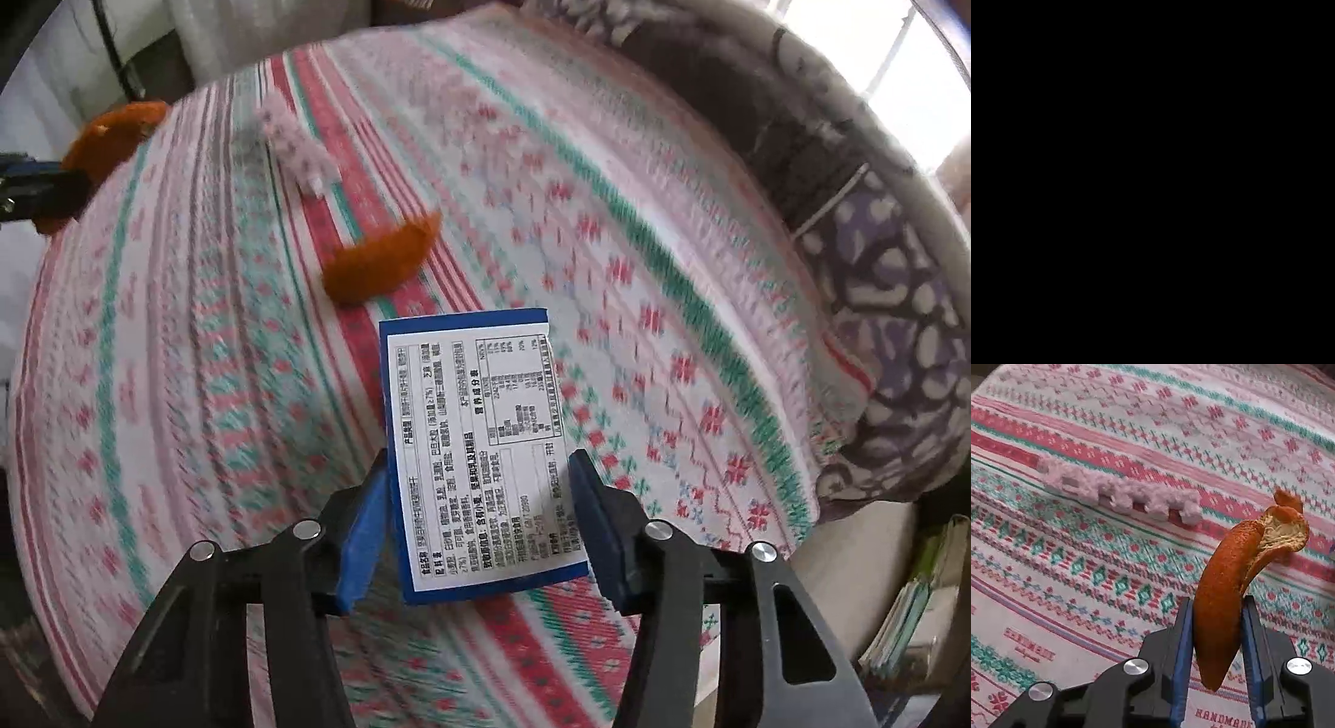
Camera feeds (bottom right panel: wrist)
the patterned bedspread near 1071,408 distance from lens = 29.1 centimetres
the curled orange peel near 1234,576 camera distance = 10.7 centimetres
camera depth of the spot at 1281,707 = 6.2 centimetres
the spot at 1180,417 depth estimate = 28.8 centimetres
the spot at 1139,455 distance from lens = 27.2 centimetres
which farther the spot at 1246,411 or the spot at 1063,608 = the spot at 1246,411
